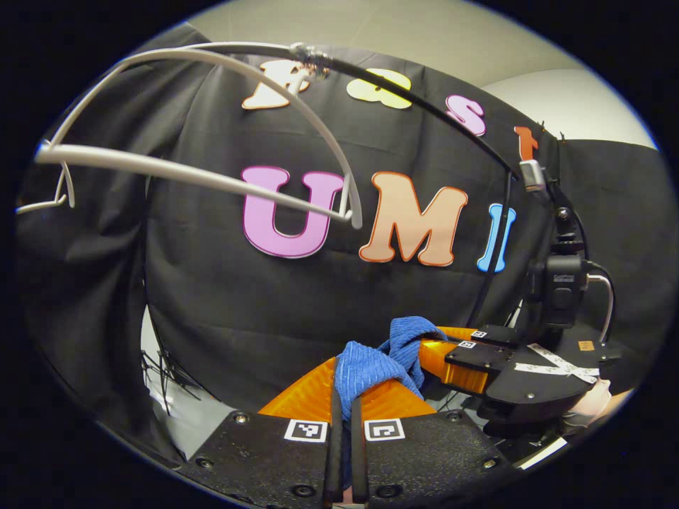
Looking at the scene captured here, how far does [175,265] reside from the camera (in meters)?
0.64

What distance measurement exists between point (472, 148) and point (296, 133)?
1.911 feet

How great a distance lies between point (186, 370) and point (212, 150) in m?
1.06

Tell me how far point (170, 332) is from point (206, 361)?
21.0cm

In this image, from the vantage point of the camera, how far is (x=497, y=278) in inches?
28.52

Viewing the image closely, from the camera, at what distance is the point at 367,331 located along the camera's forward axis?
2.397 ft

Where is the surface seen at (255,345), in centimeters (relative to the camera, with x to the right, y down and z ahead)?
(-30.7, 37.1, 72.0)

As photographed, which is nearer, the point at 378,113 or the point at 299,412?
the point at 299,412

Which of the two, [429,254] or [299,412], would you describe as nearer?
[299,412]

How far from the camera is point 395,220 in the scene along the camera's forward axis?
0.63 m

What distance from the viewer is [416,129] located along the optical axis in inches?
22.57

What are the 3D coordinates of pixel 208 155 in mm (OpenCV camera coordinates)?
(-436, -373, 592)

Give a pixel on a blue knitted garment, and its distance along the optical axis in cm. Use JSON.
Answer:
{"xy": [375, 364], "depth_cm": 11.4}

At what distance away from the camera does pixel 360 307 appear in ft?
2.32

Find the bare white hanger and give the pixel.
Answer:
[197,170]

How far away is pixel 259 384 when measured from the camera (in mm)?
772

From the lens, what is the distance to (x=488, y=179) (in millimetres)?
632

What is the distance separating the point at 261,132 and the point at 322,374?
2.396 feet

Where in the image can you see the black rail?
(432,105)
